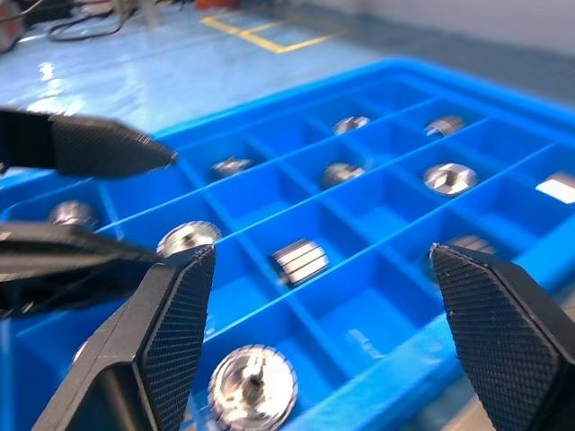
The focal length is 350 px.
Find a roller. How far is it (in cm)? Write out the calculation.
Pixel: (253, 387)
Edges: (208, 387), (297, 387)
Apparent size = 297 − 208 = 89 px
True size ≈ 3.6 cm
Distance = focal length × true size / apparent size = 350 × 3.6 / 89 = 14.2 cm
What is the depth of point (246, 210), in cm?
24.9
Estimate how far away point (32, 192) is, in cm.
21.1
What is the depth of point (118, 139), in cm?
15.6
